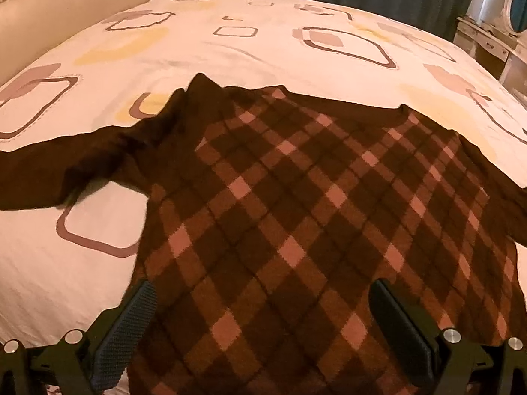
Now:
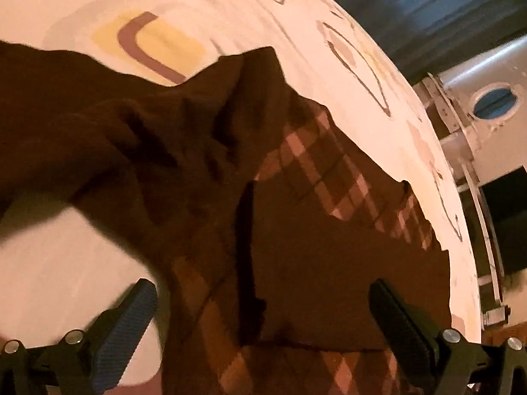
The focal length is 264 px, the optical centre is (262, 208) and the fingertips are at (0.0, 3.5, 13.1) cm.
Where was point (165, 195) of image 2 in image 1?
[146, 161]
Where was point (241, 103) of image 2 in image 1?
[186, 109]
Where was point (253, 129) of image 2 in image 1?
[193, 117]
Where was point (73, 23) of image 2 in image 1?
[103, 116]
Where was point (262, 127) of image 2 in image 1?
[199, 113]
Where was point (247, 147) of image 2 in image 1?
[190, 127]
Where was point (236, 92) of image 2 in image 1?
[180, 103]
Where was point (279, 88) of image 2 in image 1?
[212, 90]
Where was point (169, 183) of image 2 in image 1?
[146, 155]
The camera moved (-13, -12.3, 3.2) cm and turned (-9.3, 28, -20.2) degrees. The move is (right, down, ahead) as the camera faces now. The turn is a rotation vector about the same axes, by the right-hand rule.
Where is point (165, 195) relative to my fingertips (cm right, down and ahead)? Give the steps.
Same point in image 1: (146, 161)
Lens distortion: too large to triangulate
Depth by eye ≈ 11.2 cm
Right of the camera ≈ -4.3 cm
Down from the camera ≈ -0.6 cm
From the fingertips = (right, down, depth) - fingertips = (-4.3, -0.6, 11.2) - (0.0, 3.5, 13.1) = (-4.3, -4.1, -1.9) cm
Would closing now pinch that exact spot? no
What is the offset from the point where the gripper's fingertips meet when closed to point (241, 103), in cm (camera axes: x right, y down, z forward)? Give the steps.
Same point in image 1: (186, 109)
Lens distortion: small
With the camera's turn undone = (186, 109) rotated by (9.3, -28, 20.2) degrees = (64, -41)
Disparity in x = 64 - 241 = -177 px
Pixels from centre = 64 - 262 = -198 px
Depth = (focal length · move right - pixels from centre · move ahead) / disparity = (264 · (-13) - (-198) · 3.2) / (-177) = (-3432 - (-633.6)) / (-177) = -2798.4 / (-177) = 15.8 cm
Right of the camera ≈ -1.4 cm
Down from the camera ≈ -6.7 cm
From the fingertips = (right, down, depth) - fingertips = (-1.4, -6.7, 15.8) - (0.0, 3.5, 13.1) = (-1.4, -10.2, 2.7) cm
Would closing now pinch that exact spot? no
